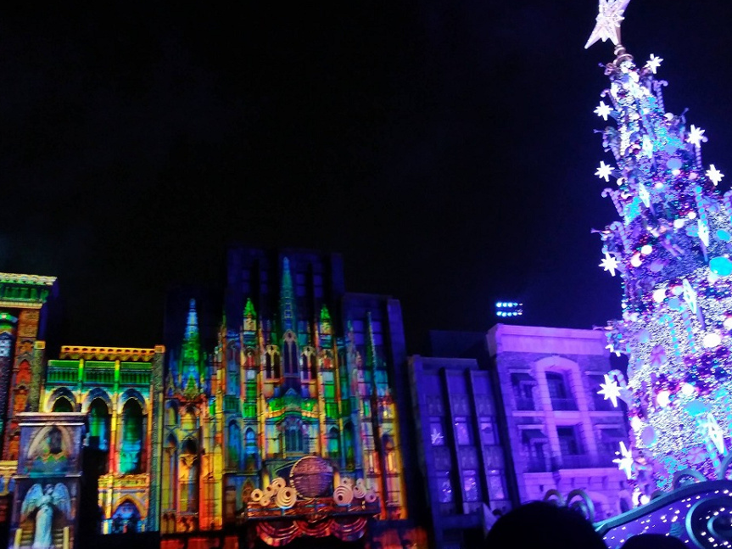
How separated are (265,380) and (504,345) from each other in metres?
15.2

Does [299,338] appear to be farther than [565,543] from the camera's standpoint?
Yes

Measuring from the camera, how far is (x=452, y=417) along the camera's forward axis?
125 ft

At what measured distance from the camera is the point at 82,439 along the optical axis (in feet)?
84.9

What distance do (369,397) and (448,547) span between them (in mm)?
9541

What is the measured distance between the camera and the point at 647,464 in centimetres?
1966

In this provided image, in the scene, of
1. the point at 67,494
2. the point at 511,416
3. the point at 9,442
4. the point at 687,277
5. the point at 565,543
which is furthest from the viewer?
the point at 511,416

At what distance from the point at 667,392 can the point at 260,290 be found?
26300 millimetres

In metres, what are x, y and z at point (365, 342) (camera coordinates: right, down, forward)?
(-0.05, 4.31, 40.13)

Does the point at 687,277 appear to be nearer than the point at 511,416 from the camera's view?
Yes

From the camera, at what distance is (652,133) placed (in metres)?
22.2

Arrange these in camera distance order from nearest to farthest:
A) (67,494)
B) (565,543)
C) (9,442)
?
1. (565,543)
2. (67,494)
3. (9,442)

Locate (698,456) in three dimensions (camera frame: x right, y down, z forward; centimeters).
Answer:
(949, 521, 1791)

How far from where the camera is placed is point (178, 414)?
34.8 meters

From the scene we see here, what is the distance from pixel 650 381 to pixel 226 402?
23658 mm

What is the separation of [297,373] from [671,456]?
22917 mm

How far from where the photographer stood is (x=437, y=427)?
37.9m

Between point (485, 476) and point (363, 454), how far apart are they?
23.9 feet

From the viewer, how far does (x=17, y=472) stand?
975 inches

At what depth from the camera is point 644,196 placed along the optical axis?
2107cm

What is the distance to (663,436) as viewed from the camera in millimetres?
18634

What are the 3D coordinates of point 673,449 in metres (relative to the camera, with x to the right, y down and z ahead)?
(8.98, 5.12, 18.37)

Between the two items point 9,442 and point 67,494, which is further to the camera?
point 9,442
